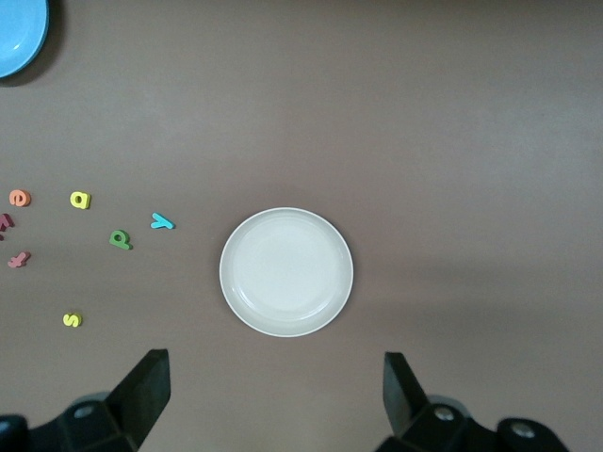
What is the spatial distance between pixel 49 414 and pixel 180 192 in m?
0.444

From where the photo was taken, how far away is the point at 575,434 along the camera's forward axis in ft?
1.929

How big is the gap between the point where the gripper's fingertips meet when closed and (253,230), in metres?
0.392

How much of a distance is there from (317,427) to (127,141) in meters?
0.545

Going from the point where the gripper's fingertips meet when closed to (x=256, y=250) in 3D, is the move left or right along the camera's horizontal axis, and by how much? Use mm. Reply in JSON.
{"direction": "left", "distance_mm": 61}

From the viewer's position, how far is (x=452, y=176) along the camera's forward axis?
539 millimetres

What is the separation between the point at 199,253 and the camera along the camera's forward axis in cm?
56.4

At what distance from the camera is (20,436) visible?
9.5 centimetres

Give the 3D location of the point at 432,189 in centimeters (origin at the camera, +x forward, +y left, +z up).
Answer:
(54.3, -19.2, 5.6)

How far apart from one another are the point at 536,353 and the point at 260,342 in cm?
43.9

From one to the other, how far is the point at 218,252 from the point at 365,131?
0.943 feet

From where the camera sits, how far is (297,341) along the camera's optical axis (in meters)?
0.580

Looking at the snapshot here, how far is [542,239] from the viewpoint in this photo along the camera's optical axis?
21.62 inches

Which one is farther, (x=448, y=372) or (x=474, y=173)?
(x=448, y=372)

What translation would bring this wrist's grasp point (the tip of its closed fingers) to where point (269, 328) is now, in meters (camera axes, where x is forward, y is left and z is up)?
(0.398, 0.041, -0.095)

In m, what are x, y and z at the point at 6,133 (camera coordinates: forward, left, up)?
(0.545, 0.449, 0.142)

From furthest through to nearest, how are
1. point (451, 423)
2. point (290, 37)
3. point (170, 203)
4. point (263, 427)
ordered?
point (263, 427)
point (170, 203)
point (290, 37)
point (451, 423)

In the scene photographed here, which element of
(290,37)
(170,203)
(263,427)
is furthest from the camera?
(263,427)

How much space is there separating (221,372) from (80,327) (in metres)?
0.241

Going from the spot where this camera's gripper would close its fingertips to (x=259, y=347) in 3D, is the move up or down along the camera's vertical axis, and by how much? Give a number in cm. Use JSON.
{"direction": "down", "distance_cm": 13.2}

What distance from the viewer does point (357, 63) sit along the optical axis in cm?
52.1

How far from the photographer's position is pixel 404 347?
0.576 meters

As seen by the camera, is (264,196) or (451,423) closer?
(451,423)

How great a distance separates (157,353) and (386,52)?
513 millimetres

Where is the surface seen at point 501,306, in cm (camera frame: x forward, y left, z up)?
(56.4, -30.8, -12.3)

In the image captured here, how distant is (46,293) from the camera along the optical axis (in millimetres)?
579
